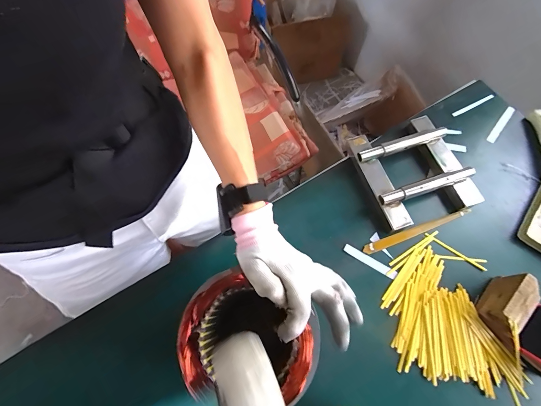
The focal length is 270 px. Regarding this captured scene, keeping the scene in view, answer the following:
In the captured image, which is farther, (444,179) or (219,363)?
(444,179)

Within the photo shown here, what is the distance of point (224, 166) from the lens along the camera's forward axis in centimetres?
32.0

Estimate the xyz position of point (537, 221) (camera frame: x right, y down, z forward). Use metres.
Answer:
(0.468, 0.033, 0.472)

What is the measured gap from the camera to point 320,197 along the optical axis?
51.0 centimetres

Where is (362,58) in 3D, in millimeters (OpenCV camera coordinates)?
(476, -745, 1392)

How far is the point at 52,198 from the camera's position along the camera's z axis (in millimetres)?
283

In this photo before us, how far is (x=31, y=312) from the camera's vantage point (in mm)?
1100

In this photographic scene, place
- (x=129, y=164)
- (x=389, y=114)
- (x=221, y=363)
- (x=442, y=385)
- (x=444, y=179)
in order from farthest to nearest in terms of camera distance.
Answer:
1. (x=389, y=114)
2. (x=444, y=179)
3. (x=442, y=385)
4. (x=129, y=164)
5. (x=221, y=363)

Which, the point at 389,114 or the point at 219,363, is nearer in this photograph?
the point at 219,363

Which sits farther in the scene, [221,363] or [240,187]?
[240,187]

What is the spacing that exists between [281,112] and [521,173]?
1.951 feet

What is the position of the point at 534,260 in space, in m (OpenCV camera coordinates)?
(0.457, 0.100, 0.466)

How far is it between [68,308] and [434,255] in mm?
652

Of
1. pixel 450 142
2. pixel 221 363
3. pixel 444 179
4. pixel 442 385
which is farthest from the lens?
pixel 450 142

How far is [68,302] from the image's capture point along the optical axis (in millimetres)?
466

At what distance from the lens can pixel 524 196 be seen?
1.668 feet

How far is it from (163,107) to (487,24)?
143.6 cm

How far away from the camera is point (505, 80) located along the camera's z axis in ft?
3.944

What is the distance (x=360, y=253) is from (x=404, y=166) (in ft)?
0.710

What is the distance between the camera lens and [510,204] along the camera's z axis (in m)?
0.502

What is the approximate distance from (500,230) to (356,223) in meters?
0.259

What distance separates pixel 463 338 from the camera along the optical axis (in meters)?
0.412

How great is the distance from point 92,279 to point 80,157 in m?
0.271
